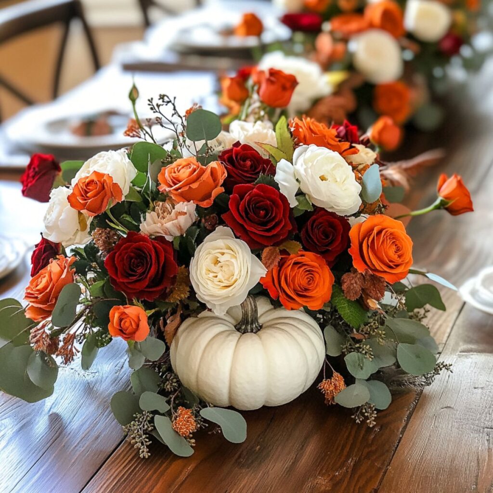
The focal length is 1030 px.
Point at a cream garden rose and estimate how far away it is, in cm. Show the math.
Position in the image: (224, 270)
Opposite edges: (220, 314), (228, 228)
Apparent size = √((228 - 220)² + (314 - 228)²) = 86 px
True size ≈ 7.9 cm
Depth = focal length × true size / apparent size = 1030 × 7.9 / 86 = 94.6 cm
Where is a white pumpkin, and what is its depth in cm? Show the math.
Position in the image: (249, 355)
Opposite edges: (172, 358), (324, 351)
Apparent size = √((324 - 172)² + (358 - 351)²) = 152 px
True size ≈ 14.6 cm
Depth = focal length × true size / apparent size = 1030 × 14.6 / 152 = 98.9 cm
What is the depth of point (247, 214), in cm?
94.9
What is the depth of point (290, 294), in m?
0.96
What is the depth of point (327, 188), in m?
0.95
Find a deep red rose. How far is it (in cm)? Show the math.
Position in the image: (142, 266)
Opposite edges: (104, 260), (177, 272)
Apparent size = √((177 - 104)² + (272 - 260)²) = 74 px
True size ≈ 6.7 cm
Depth = focal length × true size / apparent size = 1030 × 6.7 / 74 = 93.3 cm
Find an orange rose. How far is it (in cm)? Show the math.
Position in the image: (300, 281)
Opposite edges: (260, 280), (333, 282)
Apparent size = √((333 - 260)² + (282 - 280)²) = 73 px
True size ≈ 6.8 cm
Depth = focal length × true size / apparent size = 1030 × 6.8 / 73 = 95.9 cm
